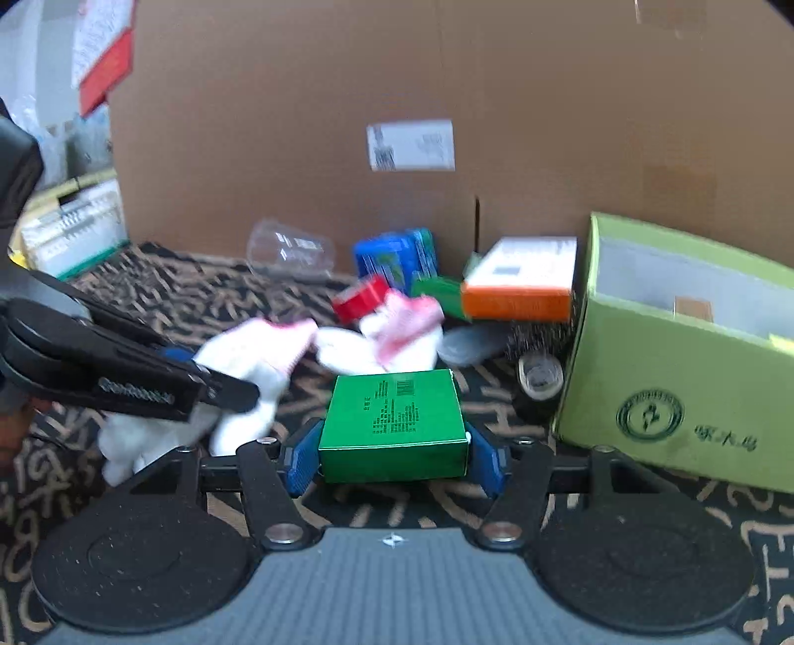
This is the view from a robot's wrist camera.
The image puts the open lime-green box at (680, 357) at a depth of 0.119 m.
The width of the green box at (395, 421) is 0.053 m.
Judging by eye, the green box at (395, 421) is 0.135 m from the camera.
